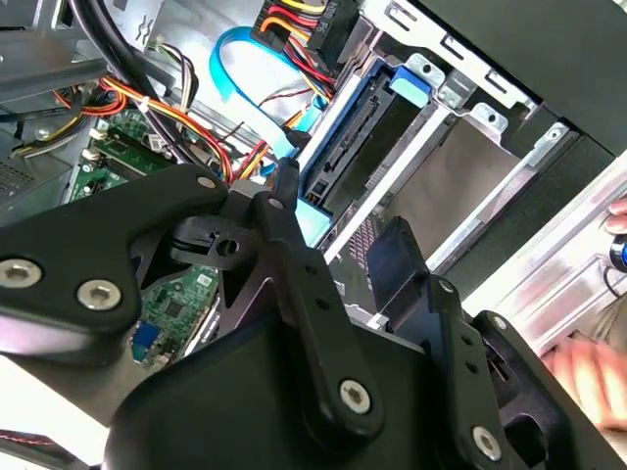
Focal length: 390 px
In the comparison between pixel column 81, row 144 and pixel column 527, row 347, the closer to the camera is pixel column 527, row 347.
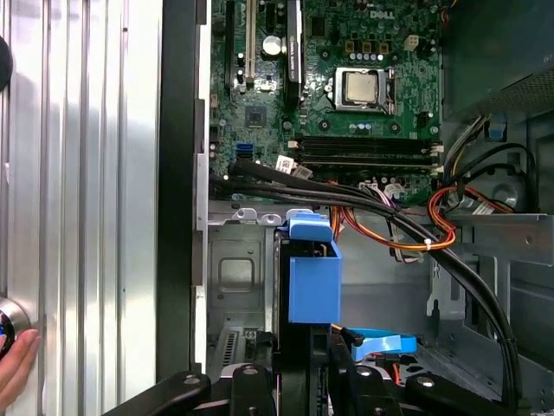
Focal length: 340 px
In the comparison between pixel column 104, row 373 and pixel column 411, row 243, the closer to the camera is pixel column 411, row 243.
